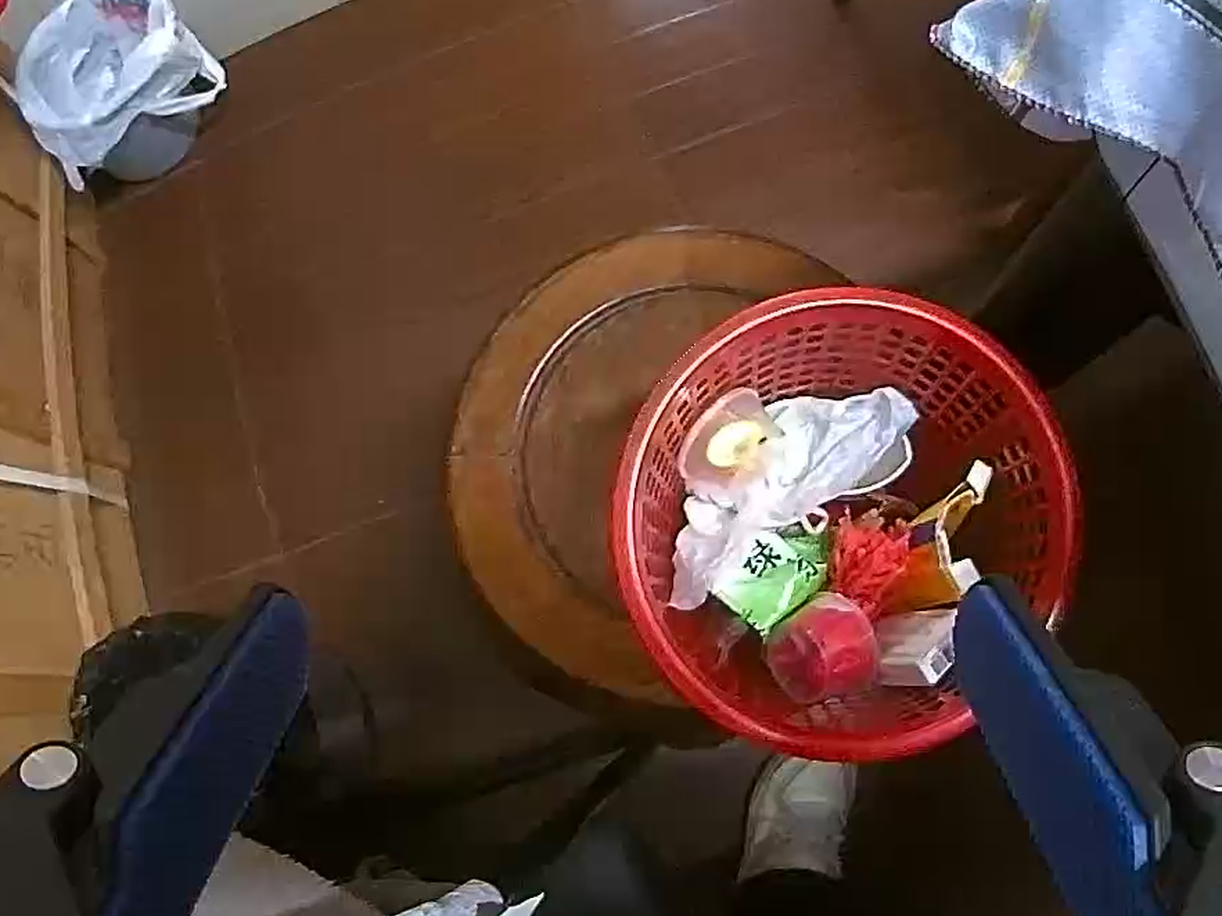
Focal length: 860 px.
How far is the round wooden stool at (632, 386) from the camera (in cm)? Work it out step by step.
Real size ≈ 30.4 cm
Edge pixels: (534, 649), (692, 229)
Size in the image = √((692 − 534)² + (649 − 229)²) = 449 px
Depth = focal length × real size ÷ size in the image = 860 × 30.4 ÷ 449 = 58.2 cm
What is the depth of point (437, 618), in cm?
89.7
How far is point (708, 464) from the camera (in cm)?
42.5
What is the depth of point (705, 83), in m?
1.091
